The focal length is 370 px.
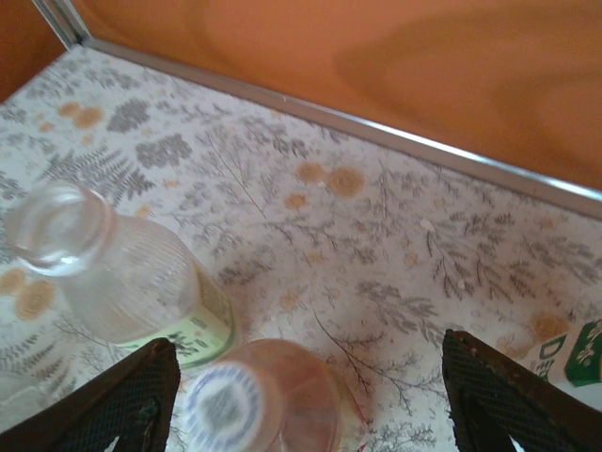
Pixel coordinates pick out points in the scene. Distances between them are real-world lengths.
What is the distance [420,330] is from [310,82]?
1.028 ft

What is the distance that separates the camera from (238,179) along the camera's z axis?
0.401m

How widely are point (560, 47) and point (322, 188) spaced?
23.0 cm

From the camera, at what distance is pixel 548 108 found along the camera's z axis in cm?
32.4

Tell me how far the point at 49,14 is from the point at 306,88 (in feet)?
1.500

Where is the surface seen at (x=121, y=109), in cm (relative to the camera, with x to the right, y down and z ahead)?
(-24.0, -15.9, 48.4)

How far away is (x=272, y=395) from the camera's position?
0.396 ft

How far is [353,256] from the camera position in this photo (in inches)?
13.38

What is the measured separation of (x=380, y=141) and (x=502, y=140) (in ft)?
0.407

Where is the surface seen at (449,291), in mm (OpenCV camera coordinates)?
(126, 53, 313)

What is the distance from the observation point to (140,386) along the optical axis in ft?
0.246

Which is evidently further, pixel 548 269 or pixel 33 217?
pixel 548 269

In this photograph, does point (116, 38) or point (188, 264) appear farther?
point (116, 38)

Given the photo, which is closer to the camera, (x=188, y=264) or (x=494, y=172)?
(x=188, y=264)

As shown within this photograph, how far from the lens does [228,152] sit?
423 mm

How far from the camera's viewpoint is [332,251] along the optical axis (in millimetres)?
345

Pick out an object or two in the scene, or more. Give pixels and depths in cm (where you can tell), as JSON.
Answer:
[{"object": "clear bottle", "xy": [113, 273]}, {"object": "white cap", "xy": [223, 407], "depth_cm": 11.6}]

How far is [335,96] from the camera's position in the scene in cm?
44.3
